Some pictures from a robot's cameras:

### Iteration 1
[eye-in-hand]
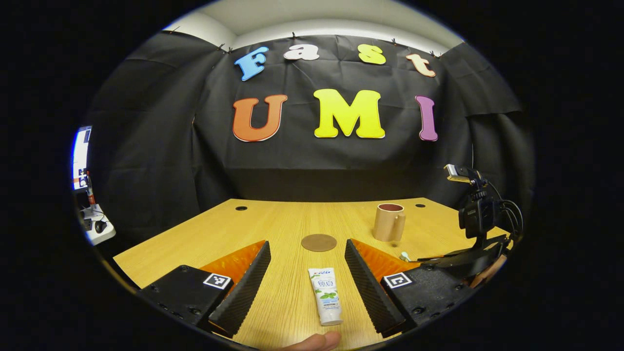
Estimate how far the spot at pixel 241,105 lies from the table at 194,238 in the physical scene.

0.71 m.


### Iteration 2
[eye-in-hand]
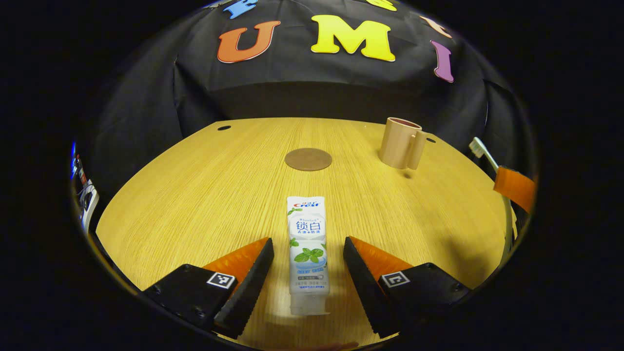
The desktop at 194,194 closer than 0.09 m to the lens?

No.

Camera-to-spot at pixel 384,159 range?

0.29 m.

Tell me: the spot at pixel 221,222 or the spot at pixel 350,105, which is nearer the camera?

The spot at pixel 221,222.

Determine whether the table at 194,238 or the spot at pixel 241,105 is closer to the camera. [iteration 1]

The table at 194,238.

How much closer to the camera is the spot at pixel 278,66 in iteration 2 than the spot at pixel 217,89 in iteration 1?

0.16 m.

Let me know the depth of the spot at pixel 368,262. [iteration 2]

0.09 m.

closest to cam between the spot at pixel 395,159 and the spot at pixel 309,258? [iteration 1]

The spot at pixel 309,258.

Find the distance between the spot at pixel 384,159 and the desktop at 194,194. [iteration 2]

0.36 m.

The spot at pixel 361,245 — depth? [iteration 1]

0.12 m.

